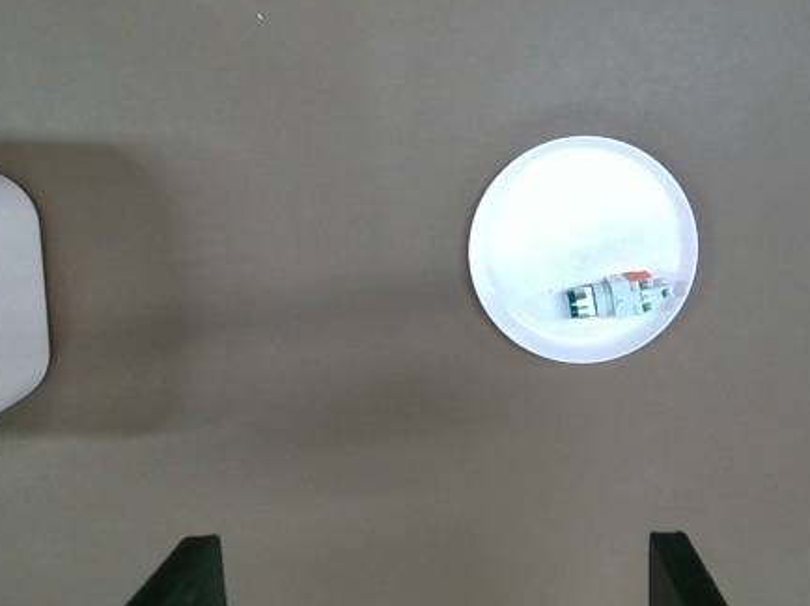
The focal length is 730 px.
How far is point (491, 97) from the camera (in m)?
0.58
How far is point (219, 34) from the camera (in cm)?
58.0
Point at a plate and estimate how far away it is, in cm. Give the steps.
Position in the image: (581, 209)
Opposite edges: (469, 249), (697, 249)
Apparent size = 697 - 469 = 228 px
Physical size ≈ 18.6 cm
Depth = focal length × physical size / apparent size = 730 × 18.6 / 228 = 59.6 cm
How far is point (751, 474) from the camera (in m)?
0.63
